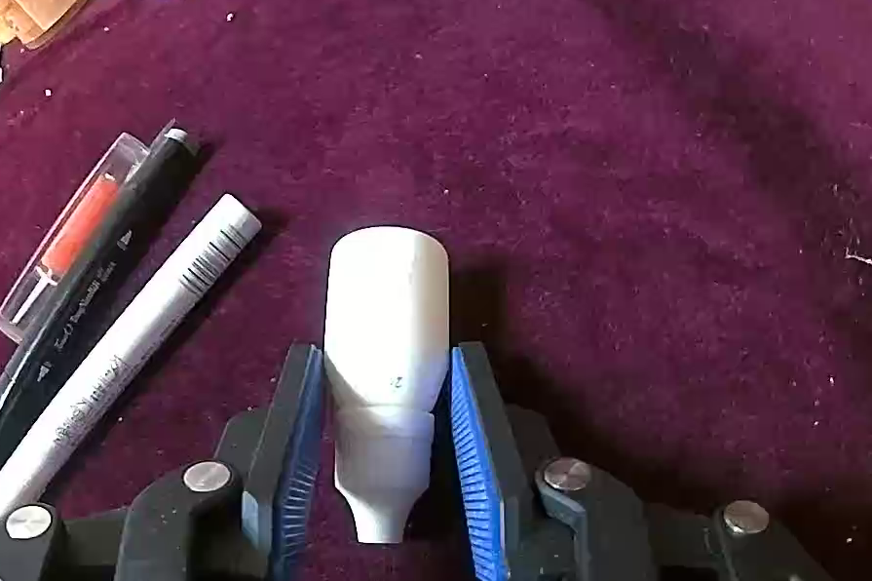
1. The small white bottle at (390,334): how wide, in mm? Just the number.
21
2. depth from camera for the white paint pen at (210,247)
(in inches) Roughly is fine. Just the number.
6
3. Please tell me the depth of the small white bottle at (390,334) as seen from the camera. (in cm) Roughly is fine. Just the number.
11
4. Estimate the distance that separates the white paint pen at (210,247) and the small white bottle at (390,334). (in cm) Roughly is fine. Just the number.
7
